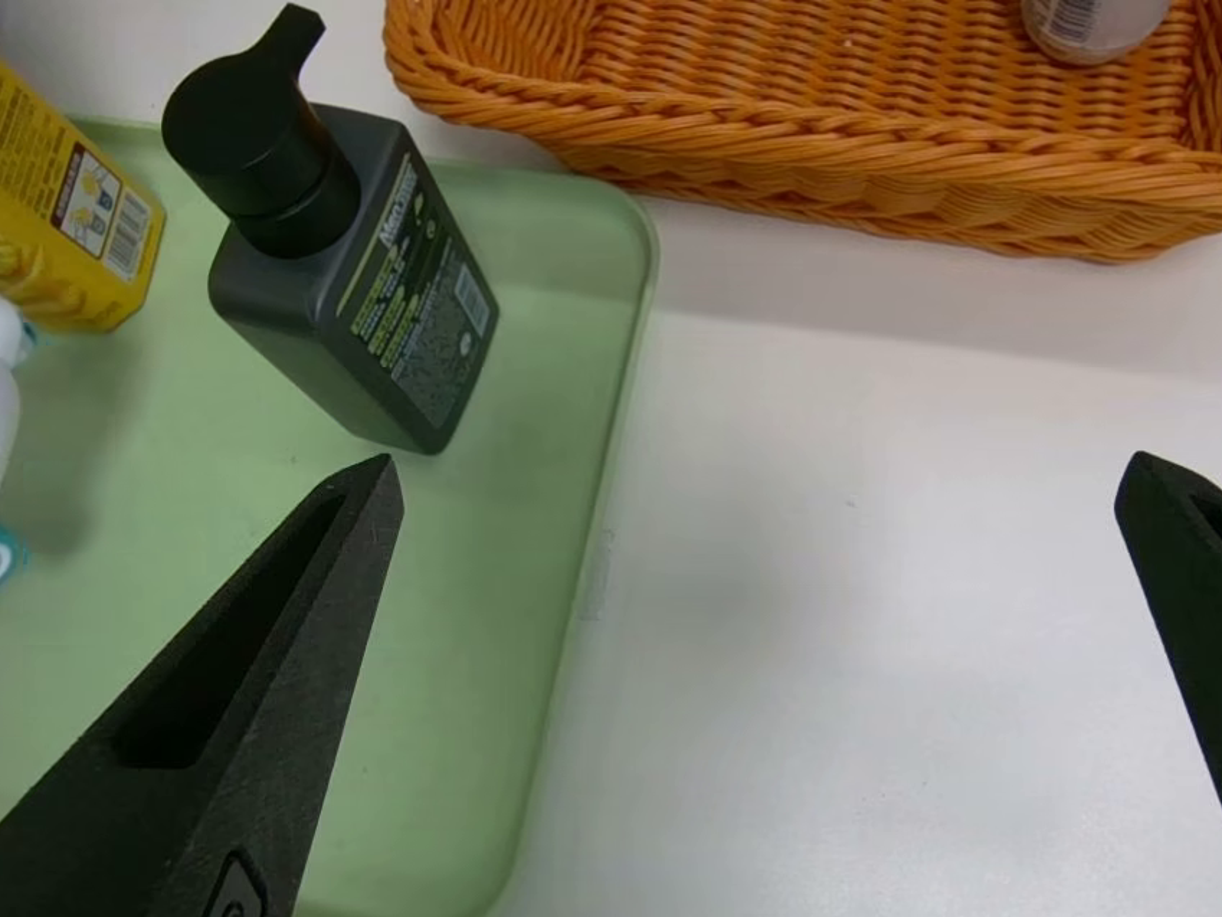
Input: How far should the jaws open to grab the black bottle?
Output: Best guess: 68 mm.
